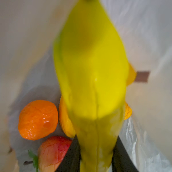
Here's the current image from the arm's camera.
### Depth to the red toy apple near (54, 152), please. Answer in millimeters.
About 156 millimeters.

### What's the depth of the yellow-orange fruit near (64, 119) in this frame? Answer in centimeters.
16.7 centimeters or so.

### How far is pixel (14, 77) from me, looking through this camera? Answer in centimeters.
Depth: 17.1 centimeters.

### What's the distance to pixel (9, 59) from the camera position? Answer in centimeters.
It's 16.8 centimeters away.

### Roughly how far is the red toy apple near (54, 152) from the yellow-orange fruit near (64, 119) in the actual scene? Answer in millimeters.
Around 47 millimeters, point to point.

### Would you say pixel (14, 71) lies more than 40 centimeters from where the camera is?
No.

